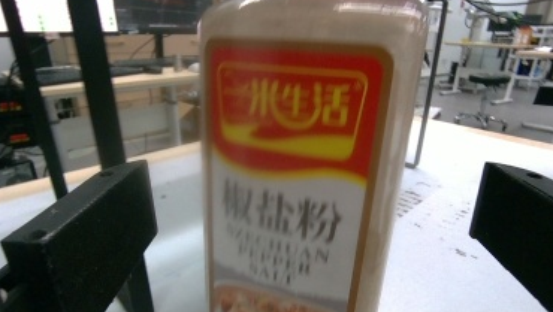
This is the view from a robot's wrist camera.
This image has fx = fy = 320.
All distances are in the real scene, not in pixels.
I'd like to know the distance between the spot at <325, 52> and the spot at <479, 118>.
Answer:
approx. 141.8 in
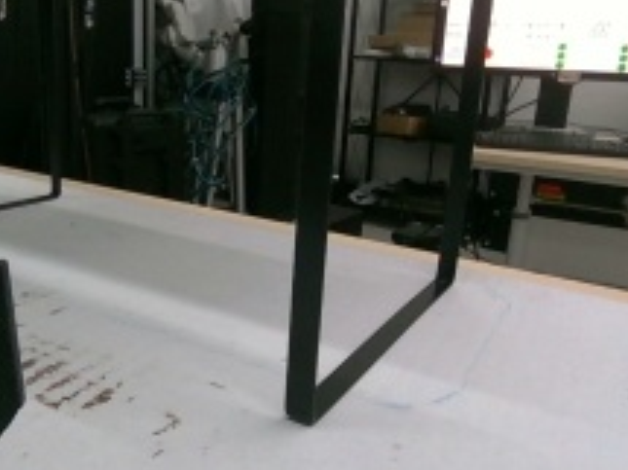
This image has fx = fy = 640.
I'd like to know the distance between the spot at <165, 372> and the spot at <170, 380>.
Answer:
approx. 0.3 in
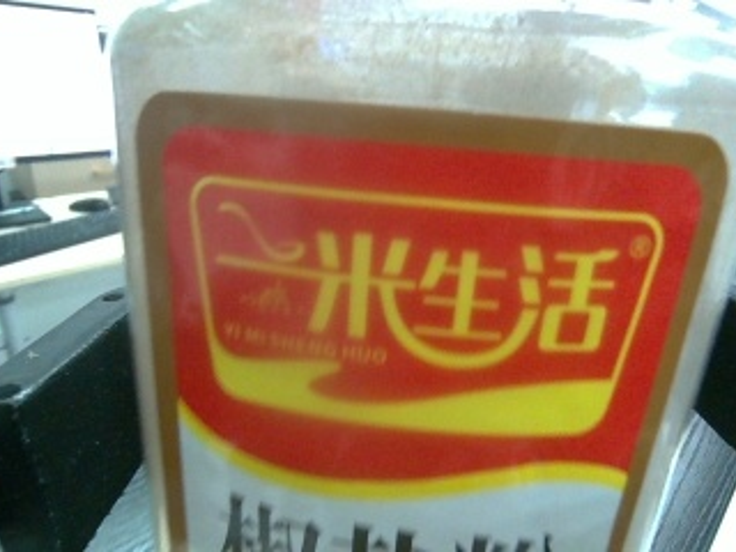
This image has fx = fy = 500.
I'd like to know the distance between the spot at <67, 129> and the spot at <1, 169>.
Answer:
approx. 7.1 in
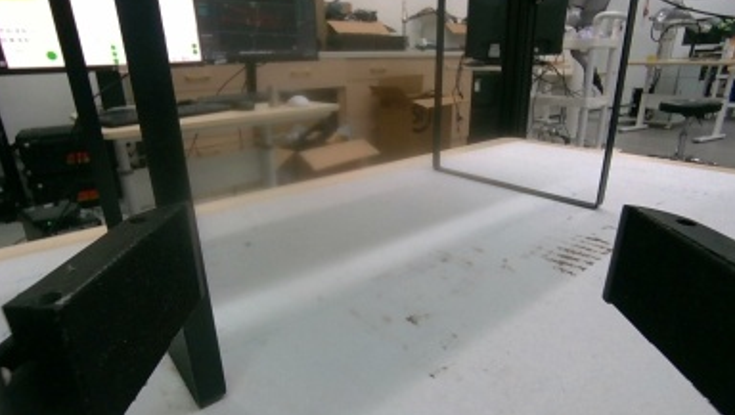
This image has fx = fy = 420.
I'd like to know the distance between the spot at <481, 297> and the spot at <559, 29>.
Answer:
approx. 94.8 in
